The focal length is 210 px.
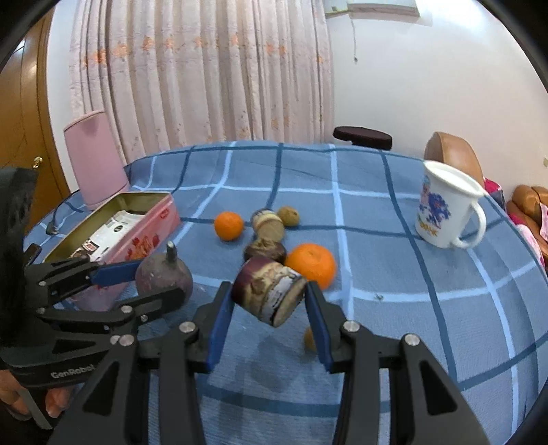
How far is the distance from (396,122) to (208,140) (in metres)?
2.010

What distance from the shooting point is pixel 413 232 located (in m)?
0.248

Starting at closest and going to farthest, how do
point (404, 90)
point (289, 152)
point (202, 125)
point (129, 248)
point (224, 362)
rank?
point (224, 362)
point (129, 248)
point (289, 152)
point (202, 125)
point (404, 90)

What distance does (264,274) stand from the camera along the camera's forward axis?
0.105m

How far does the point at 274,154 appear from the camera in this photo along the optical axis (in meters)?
0.393

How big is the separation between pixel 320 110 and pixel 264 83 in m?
0.914

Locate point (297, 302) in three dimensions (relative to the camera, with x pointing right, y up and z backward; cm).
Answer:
(1.6, -3.6, -10.8)

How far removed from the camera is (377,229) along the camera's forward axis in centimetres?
25.7

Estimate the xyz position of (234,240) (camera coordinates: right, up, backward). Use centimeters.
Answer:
(-4.1, -0.7, -25.8)

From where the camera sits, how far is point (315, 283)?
10.9cm

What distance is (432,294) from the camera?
165 millimetres

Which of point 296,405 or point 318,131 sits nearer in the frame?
point 296,405

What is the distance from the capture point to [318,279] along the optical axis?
17.4 centimetres

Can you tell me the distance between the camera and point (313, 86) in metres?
1.749

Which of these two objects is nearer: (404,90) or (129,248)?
(129,248)

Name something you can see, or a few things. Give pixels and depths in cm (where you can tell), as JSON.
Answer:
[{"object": "dark fruit", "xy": [264, 250]}, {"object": "white mug", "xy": [445, 209], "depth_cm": 18.8}]

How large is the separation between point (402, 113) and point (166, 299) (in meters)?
2.587

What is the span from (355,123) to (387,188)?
2.301 meters
